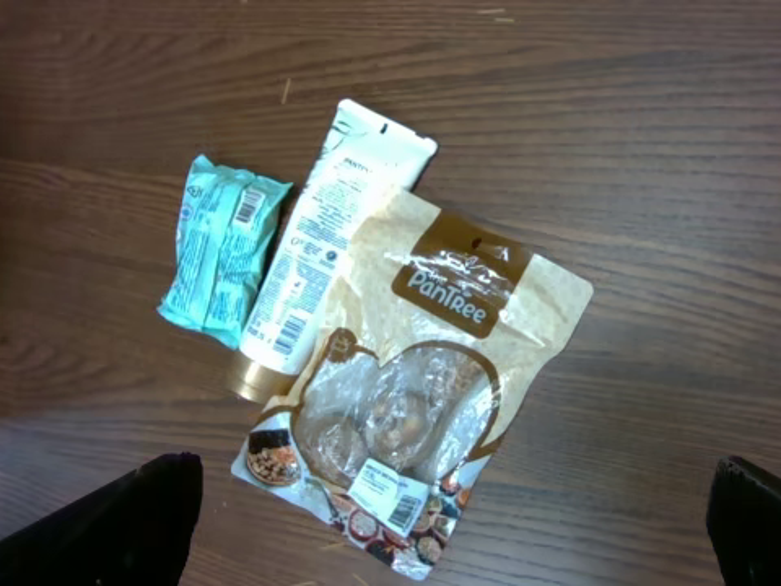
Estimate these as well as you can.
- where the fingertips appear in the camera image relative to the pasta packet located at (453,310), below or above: below
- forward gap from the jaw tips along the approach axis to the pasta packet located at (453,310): 22.6 cm
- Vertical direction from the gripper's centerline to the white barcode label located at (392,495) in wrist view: down
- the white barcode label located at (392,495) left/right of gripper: left
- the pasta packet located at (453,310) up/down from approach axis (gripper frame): down: 7.8 cm
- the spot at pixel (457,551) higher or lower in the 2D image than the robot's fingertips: lower
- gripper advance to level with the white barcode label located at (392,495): 18.2 cm
